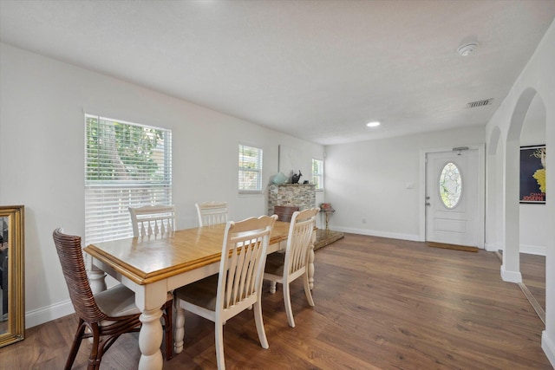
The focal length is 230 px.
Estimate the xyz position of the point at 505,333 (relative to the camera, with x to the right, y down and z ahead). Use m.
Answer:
(1.89, 1.23, 1.92)

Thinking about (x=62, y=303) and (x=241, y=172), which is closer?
(x=62, y=303)

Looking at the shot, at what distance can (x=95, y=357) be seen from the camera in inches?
51.9

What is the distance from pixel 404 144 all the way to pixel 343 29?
431cm

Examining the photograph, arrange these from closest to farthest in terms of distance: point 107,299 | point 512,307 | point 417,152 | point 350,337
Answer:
point 107,299, point 350,337, point 512,307, point 417,152

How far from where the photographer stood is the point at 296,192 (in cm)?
459

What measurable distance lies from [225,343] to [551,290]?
2.38 m

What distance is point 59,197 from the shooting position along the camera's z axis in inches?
84.2

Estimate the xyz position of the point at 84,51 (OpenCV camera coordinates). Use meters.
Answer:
(-1.64, -1.14, 1.97)

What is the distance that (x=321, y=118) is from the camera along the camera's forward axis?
3875mm

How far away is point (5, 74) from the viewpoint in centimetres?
189

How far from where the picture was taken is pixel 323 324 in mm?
2049

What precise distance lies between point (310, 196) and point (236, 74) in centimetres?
321

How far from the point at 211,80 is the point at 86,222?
192 centimetres

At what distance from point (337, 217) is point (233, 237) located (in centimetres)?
516

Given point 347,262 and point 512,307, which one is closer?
point 512,307

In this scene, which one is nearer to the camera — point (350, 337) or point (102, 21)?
point (102, 21)

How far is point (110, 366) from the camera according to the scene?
5.12 ft

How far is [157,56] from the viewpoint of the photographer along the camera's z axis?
2037 mm

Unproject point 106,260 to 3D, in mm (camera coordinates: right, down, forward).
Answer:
(-1096, 483, 1482)

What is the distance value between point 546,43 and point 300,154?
4.01m

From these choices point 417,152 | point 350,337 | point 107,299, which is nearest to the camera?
point 107,299

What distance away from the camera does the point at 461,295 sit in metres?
2.58
